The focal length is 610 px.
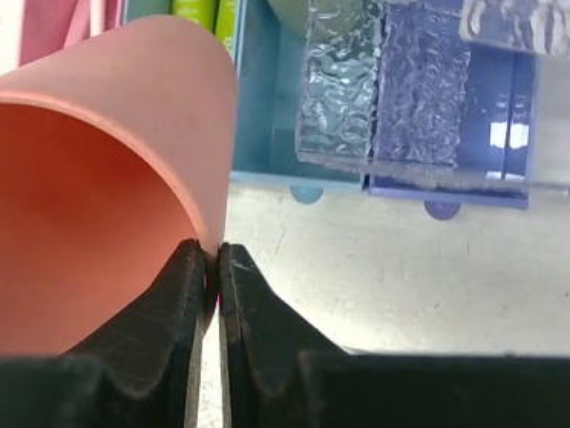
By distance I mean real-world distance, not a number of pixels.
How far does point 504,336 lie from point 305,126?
0.562ft

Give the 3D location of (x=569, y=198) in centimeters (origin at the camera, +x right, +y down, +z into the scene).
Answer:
(16.0, -0.9, 35.7)

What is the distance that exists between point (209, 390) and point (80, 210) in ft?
0.82

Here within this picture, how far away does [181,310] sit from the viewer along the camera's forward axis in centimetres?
9.6

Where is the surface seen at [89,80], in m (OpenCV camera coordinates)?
(-0.045, -0.031, 0.134)

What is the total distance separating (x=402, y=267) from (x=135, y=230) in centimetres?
21.7

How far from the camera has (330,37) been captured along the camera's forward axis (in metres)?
0.34

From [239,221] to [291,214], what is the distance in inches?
1.42

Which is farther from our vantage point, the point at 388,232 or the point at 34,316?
the point at 388,232

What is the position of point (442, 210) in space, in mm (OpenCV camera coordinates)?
(84, -2, 336)

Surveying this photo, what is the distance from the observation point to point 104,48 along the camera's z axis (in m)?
0.17

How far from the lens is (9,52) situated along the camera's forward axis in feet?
1.45

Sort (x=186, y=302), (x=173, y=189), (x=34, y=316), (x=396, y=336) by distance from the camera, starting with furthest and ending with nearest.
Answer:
(x=396, y=336), (x=34, y=316), (x=173, y=189), (x=186, y=302)

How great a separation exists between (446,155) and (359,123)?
55 millimetres

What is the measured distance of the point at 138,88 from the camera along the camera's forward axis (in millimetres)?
142

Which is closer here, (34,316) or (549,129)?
(34,316)

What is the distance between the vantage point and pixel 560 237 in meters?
0.36

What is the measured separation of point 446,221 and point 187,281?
0.941 ft

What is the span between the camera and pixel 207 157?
150 millimetres

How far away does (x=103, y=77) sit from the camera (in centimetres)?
13.8

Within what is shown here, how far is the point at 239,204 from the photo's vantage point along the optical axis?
405 millimetres

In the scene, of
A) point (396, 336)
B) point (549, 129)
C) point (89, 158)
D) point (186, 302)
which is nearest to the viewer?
point (186, 302)

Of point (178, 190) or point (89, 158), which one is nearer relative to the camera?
point (178, 190)
